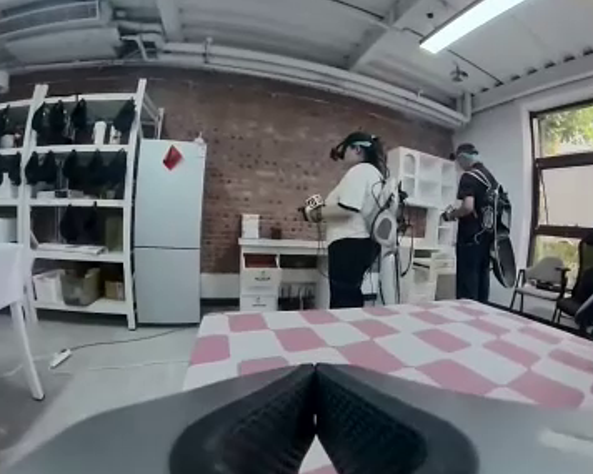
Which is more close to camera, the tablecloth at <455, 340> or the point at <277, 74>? The tablecloth at <455, 340>.
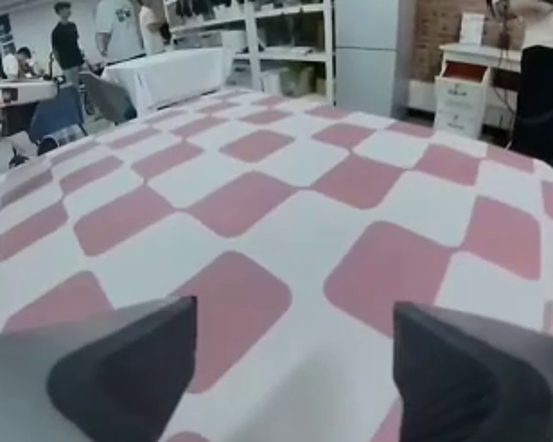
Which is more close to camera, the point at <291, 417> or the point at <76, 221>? The point at <291, 417>.
